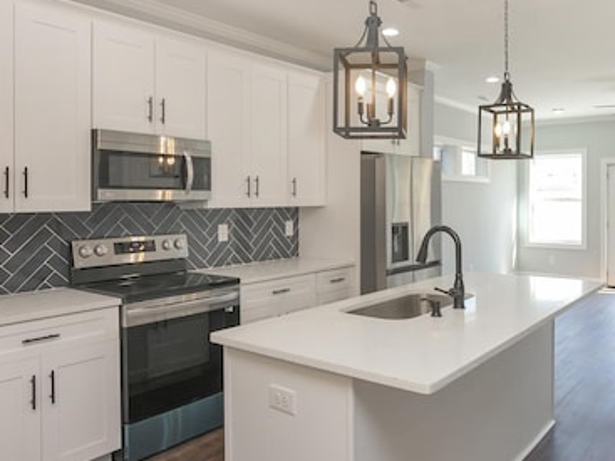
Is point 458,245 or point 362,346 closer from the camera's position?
point 362,346

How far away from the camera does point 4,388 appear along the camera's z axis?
8.78ft

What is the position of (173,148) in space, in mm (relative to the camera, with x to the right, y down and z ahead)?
(-788, -503, 3434)

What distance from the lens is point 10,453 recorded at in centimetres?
272

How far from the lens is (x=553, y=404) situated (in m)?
3.48

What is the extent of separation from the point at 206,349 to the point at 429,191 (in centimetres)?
226

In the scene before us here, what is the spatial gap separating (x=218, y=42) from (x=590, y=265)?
6792 millimetres

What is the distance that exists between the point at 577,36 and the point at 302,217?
266 cm

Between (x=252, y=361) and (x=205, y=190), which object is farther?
(x=205, y=190)

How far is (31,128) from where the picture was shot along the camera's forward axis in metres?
2.91

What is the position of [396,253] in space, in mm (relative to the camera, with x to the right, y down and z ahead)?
(711, 180, 4280)

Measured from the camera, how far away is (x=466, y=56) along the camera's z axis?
15.6 ft

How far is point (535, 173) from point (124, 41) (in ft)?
24.0

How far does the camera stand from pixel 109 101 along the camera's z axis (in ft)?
10.5

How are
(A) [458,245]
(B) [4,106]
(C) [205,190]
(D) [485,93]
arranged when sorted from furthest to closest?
(D) [485,93]
(C) [205,190]
(B) [4,106]
(A) [458,245]

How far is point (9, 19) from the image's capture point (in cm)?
281

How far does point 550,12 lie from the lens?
350 cm

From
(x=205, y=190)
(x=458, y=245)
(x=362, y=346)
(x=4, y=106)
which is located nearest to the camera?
(x=362, y=346)

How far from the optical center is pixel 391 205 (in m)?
4.18

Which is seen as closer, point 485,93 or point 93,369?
point 93,369

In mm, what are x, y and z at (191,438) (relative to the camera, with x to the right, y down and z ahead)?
(-645, 1194, 3377)

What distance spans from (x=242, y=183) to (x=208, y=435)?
1613 millimetres

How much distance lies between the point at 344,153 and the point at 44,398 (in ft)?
8.44
